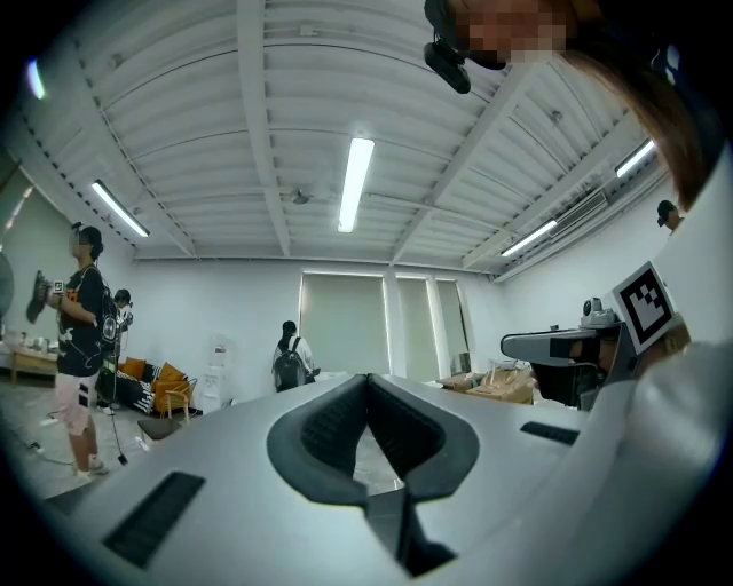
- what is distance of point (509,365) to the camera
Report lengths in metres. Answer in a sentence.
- Point (509,365) lies at roughly 2.04 meters from the camera.
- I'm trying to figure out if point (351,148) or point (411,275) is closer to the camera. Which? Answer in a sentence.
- Out of point (351,148) and point (411,275), closest to the camera is point (351,148).
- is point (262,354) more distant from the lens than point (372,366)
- Nope
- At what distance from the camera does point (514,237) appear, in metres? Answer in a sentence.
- From the lens, point (514,237) is about 2.90 meters away.
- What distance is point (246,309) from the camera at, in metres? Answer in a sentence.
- From the lens, point (246,309) is about 2.87 meters away.
